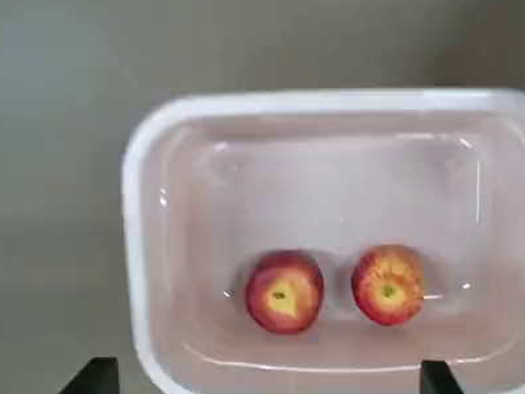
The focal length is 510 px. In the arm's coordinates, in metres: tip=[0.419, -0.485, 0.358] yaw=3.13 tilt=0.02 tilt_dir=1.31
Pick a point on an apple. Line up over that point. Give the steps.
Apple: at (284, 291)
Spot straight below the gripper: (298, 201)
Gap right in the image ≈ -0.011 m
Gap up in the image ≈ -0.072 m
Image right, in the arm's axes = (cos(yaw), sin(yaw)) = (cos(3.13), sin(3.13)) = (-1.000, 0.012)
Image up, in the arm's axes = (-sin(yaw), cos(yaw)) = (-0.012, -1.000)
Move = gap right × image right + gap up × image up = -0.011 × (-1.000, 0.012) + (-0.072) × (-0.012, -1.000) = (0.012, 0.072) m
Goal = tip + move = (0.419, -0.485) + (0.012, 0.072) = (0.431, -0.413) m
Distance to move = √(0.012² + 0.072²) = 0.073 m
Lined up already (within 0.02 m)? 0.073 ≥ 0.02, so no
